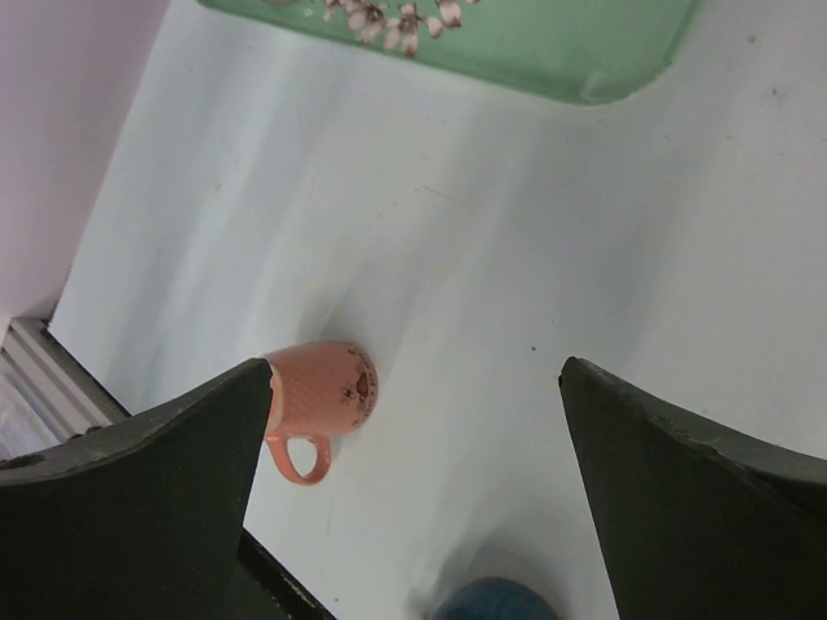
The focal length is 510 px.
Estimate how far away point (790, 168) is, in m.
0.262
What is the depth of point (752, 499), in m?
0.064
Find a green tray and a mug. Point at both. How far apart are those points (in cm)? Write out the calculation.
Green tray: at (587, 52), depth ≈ 31.2 cm
Mug: at (326, 381), depth ≈ 32.2 cm
Offset in the image plane ≈ 26.3 cm
Depth offset = 32.2 - 31.2 = 1.0 cm
Distance = sqrt(offset in the image plane^2 + depth offset^2) = sqrt(26.3^2 + 1.0^2) = 26.3 cm
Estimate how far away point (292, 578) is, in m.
0.391
